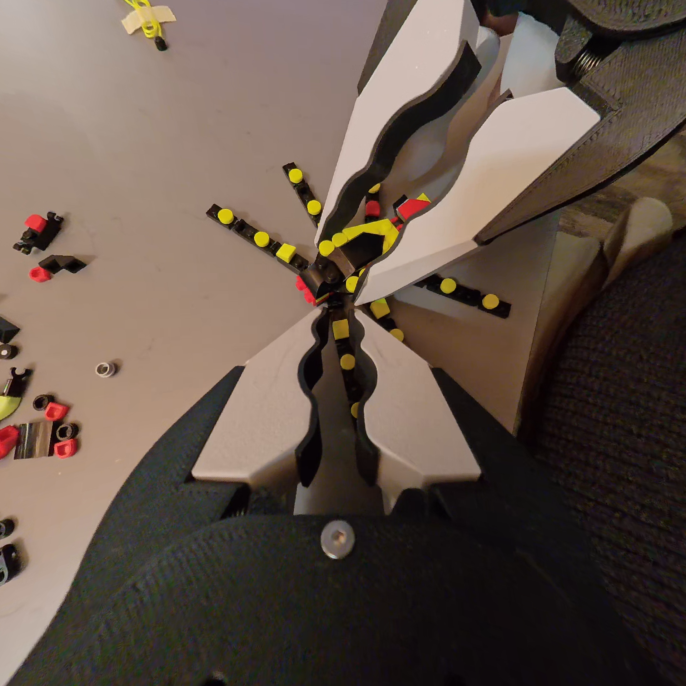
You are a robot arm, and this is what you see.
Q: Can you measure the spot at pixel <46, 174> to the spot at pixel <283, 366>? Report lengths in millimeters.
A: Around 206 millimetres
Q: So how far away from us is the spot at pixel <464, 162> in this picture? Report lengths in millimeters.
A: Around 96 millimetres
Q: Which one's nearer, the spot at pixel <283, 366> or the spot at pixel <275, 88>?
A: The spot at pixel <283, 366>
Q: Measure how far the spot at pixel <464, 162> and the spot at pixel <9, 329> are from each other. Report lengths in millimeters.
A: Around 222 millimetres
Q: The spot at pixel <275, 88> is how far from the spot at pixel <600, 230>? Report lengths in millimeters.
A: Around 1249 millimetres
Q: Which one is closer up, the spot at pixel <9, 329> or the spot at pixel <600, 230>?
A: The spot at pixel <9, 329>
Q: i need the depth for the spot at pixel <203, 393>
Report lengths in millimeters.
A: Around 147 millimetres
Q: Depth to the spot at pixel <46, 174>, please. Report lengths in millimeters.
A: Around 172 millimetres
